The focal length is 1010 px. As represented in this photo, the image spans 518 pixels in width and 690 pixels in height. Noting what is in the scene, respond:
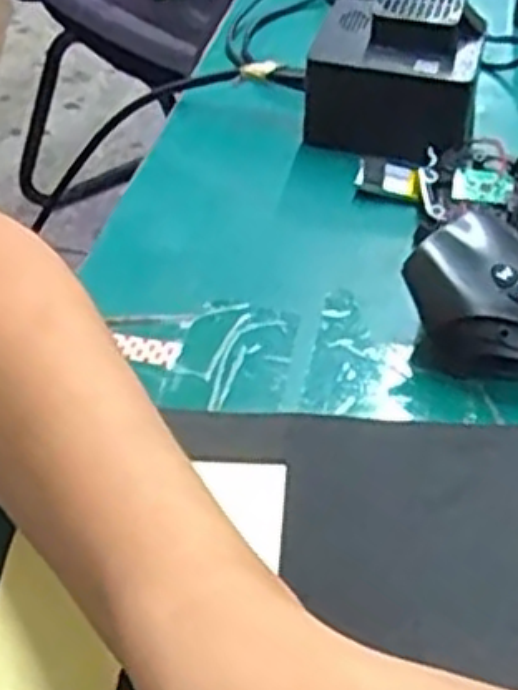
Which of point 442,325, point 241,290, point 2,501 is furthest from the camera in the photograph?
point 241,290

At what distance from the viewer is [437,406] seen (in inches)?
14.07

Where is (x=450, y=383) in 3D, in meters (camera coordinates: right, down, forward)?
(0.069, 0.014, 0.362)

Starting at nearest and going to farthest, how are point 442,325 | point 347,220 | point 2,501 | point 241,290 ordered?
point 2,501
point 442,325
point 241,290
point 347,220

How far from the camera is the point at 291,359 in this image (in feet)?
1.224

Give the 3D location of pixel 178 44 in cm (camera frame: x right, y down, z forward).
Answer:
(-9.5, -35.8, 120.2)

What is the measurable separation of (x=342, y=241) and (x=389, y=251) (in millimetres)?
21

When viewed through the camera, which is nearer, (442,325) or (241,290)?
(442,325)

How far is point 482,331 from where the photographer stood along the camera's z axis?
0.346m

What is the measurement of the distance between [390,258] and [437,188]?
0.049 metres

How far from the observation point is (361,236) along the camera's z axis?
0.434 meters

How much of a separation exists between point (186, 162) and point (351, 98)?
8.2 cm

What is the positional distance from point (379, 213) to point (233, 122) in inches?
4.17

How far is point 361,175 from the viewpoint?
45.1cm

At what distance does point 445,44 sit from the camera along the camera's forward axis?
1.498 ft

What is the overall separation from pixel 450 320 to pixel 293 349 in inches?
2.40

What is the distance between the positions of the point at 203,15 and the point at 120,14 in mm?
108

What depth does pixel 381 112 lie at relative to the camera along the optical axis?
0.464 meters

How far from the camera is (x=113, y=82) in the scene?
1853 mm

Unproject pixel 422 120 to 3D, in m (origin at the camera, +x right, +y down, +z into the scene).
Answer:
(0.075, -0.103, 0.458)

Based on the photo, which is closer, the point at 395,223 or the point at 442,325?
the point at 442,325

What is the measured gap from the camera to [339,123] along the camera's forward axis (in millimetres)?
475
